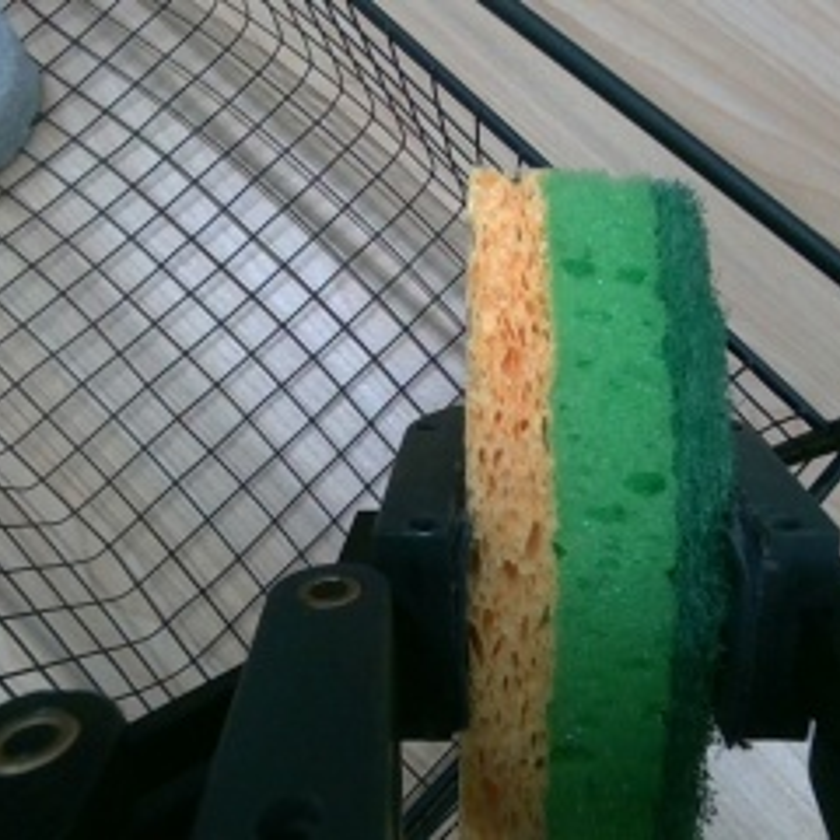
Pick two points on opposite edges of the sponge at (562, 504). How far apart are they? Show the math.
Real size ≈ 2.6 cm
Opposite edges: (469, 504), (725, 506)
Size in the image = sqrt((725 - 469)^2 + (506 - 504)^2) = 256 px
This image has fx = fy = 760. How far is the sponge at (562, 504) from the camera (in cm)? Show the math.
Distance from the camera = focal length * real size / size in the image = 760 * 2.6 / 256 = 7.7 cm
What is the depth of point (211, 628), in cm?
20.1
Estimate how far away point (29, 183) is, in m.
0.23
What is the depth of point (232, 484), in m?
0.21
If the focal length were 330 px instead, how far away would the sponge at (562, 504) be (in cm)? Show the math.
Distance from the camera = focal length * real size / size in the image = 330 * 2.6 / 256 = 3.4 cm
